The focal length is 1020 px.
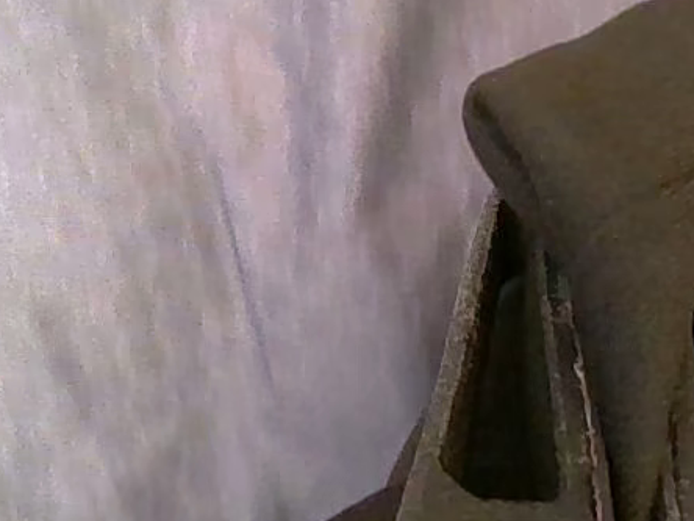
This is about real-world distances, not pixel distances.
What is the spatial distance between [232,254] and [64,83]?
0.04 metres

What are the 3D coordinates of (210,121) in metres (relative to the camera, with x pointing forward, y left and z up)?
(0.171, 0.022, 0.023)

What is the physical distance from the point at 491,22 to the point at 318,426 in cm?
7.5

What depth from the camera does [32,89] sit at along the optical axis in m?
0.17

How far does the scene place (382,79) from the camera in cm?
16.9

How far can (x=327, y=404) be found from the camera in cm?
17.7

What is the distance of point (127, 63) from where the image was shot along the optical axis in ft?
0.56

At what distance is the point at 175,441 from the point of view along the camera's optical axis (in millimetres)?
176

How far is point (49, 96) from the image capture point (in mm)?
169

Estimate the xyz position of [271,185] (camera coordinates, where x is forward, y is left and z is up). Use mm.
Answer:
(172, 12, 12)

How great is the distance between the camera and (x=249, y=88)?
6.68 inches

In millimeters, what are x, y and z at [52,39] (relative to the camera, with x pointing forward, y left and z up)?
(168, 46, 35)

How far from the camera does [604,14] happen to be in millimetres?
171

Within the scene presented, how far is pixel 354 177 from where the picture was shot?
17.1 centimetres

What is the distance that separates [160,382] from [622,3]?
3.99 inches
